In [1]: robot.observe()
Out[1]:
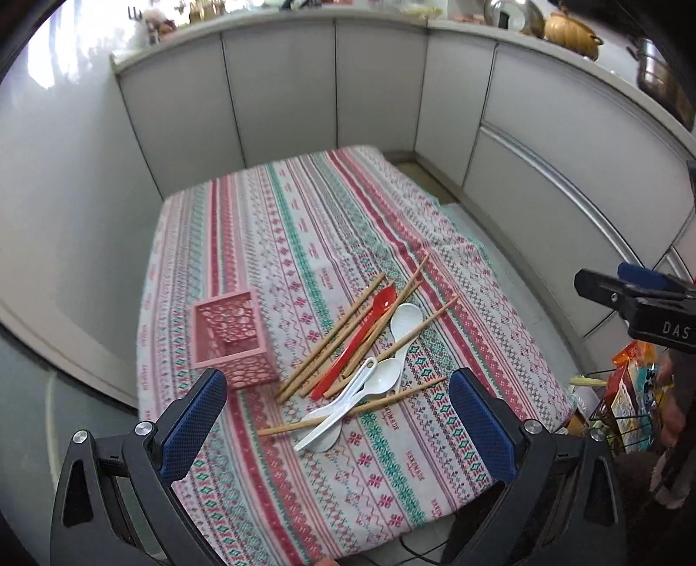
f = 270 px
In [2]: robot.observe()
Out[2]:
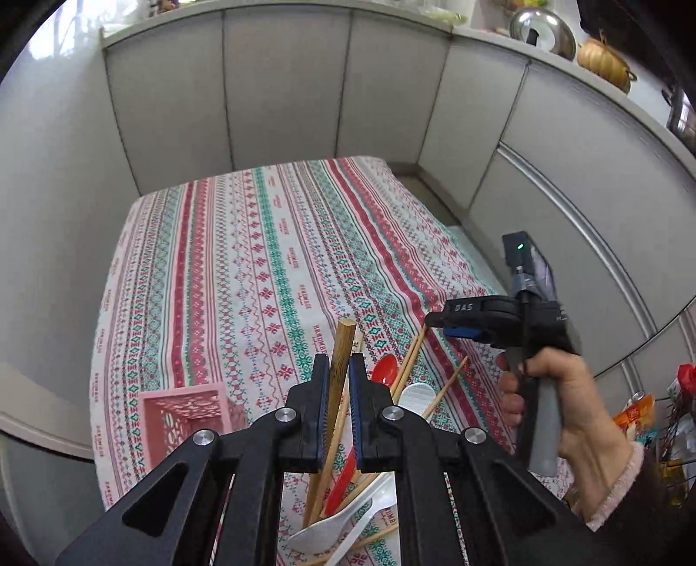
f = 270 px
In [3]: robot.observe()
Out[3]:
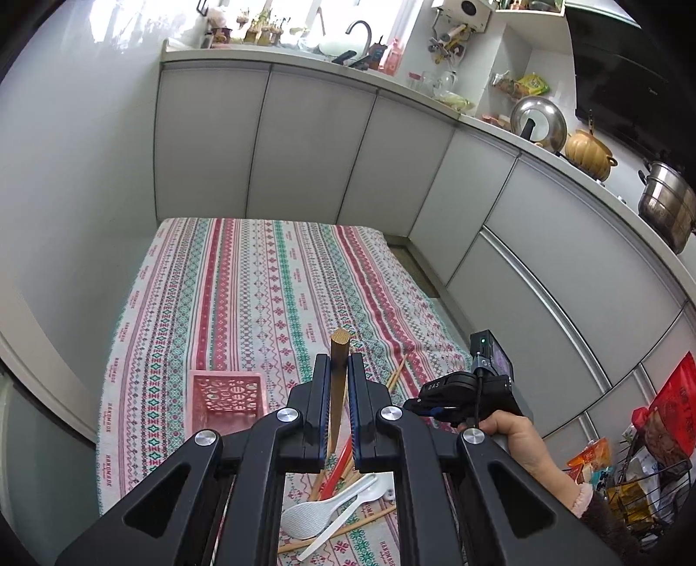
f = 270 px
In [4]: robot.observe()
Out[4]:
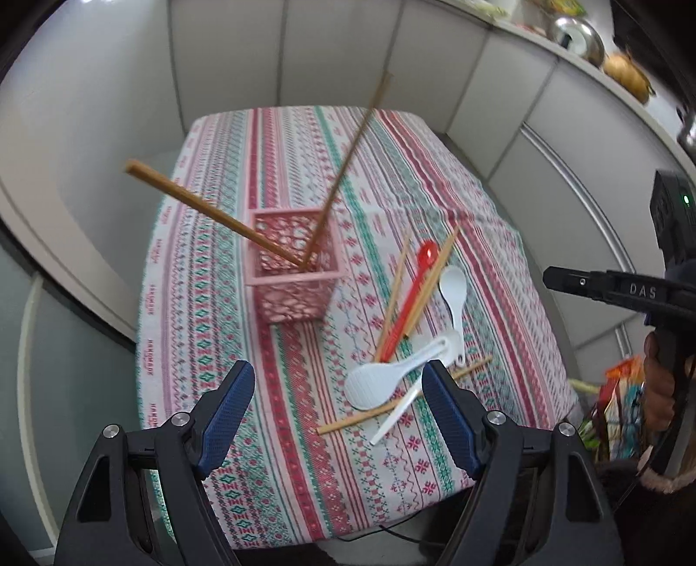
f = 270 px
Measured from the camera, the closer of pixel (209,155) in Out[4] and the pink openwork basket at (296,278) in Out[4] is the pink openwork basket at (296,278) in Out[4].
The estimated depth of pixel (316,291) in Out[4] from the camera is 23 centimeters.
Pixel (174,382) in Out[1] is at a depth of 31 centimeters.
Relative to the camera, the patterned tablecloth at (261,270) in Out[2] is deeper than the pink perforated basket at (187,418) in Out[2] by 15 centimeters.
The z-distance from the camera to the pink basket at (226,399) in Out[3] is 26 centimeters.
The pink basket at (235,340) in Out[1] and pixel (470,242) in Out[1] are 44 centimeters apart.
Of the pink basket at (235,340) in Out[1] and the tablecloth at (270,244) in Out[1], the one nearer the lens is the pink basket.
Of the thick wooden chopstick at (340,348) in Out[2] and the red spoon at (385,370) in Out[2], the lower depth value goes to the thick wooden chopstick.
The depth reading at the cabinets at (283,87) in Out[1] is 76 centimeters.
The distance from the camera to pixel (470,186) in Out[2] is 86 centimeters.
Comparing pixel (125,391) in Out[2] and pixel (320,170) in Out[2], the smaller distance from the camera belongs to pixel (125,391) in Out[2].
